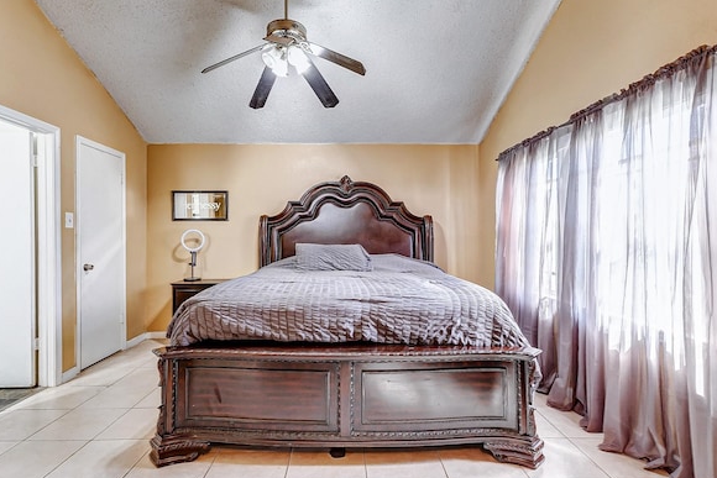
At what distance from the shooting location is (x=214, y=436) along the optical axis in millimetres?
2066

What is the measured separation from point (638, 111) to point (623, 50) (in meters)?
0.51

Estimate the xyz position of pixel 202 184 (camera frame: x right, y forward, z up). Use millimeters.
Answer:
(-1819, 4501, 634)

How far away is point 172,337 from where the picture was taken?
84.1 inches

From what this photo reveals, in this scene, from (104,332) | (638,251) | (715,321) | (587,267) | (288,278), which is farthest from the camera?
(104,332)

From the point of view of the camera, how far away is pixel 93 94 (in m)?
3.61

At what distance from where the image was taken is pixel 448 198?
4.59 metres

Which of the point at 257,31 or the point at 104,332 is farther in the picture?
the point at 104,332

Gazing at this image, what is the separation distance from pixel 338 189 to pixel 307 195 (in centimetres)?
36

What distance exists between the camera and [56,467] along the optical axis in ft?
6.69

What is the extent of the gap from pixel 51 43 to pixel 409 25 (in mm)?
2894

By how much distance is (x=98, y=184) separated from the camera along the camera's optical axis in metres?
3.67

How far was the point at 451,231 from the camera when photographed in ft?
15.1

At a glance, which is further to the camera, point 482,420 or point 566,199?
point 566,199

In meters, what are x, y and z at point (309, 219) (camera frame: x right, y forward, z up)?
(-0.55, 4.36, 0.22)

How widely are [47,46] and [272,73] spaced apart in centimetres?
196

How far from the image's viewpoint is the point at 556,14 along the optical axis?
9.72 feet

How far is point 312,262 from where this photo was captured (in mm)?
3794

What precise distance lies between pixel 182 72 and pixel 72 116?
100 cm

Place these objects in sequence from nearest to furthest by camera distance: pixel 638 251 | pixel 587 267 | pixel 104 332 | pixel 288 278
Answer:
pixel 638 251
pixel 587 267
pixel 288 278
pixel 104 332

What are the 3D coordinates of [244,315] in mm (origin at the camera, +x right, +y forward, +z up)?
(-616, 2094, -413)

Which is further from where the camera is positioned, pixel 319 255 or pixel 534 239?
pixel 319 255

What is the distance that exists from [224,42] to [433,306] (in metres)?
2.78
